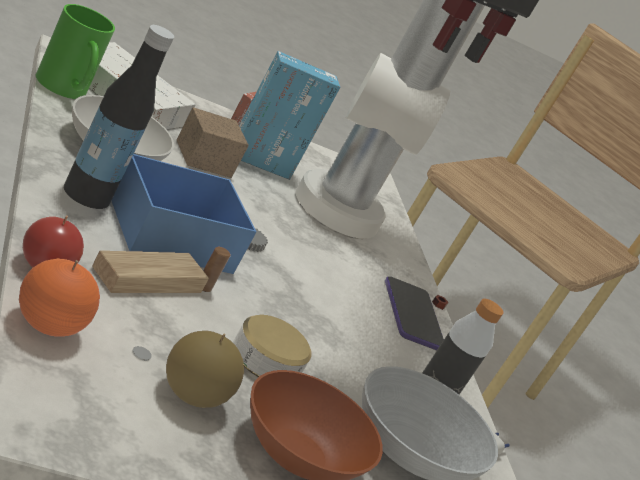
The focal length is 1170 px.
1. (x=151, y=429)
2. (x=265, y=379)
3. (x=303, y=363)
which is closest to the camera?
(x=151, y=429)

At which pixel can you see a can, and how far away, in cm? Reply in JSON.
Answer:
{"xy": [271, 345], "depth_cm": 127.9}

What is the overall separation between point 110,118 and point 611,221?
345.8 centimetres

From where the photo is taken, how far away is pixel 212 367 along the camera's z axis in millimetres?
1141

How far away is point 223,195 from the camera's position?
59.30 inches

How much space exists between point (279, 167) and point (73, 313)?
2.210ft

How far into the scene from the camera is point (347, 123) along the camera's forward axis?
4020mm

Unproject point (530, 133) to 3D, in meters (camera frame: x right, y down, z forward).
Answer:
(0.518, -0.262, 2.882)

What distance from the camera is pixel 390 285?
1612mm

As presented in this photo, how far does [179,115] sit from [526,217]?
1.149m

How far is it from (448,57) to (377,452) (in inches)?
25.49

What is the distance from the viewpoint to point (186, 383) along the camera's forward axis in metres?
1.144

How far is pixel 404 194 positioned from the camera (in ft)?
12.207

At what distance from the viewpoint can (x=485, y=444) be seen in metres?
1.316

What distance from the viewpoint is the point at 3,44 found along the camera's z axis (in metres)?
3.215

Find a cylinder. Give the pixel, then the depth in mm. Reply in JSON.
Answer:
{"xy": [215, 267], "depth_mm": 1361}

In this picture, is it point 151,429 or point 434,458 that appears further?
point 434,458

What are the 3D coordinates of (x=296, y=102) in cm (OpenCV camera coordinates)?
(-3.4, -20.0, 170.3)

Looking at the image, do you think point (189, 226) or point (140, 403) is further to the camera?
point (189, 226)
